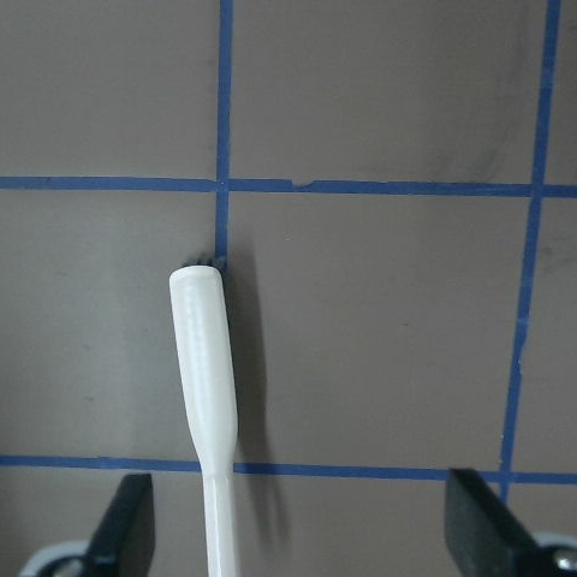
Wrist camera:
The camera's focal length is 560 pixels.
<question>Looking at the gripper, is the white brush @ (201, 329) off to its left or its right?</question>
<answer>left</answer>
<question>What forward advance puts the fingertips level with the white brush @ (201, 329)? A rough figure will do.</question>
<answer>24 cm</answer>
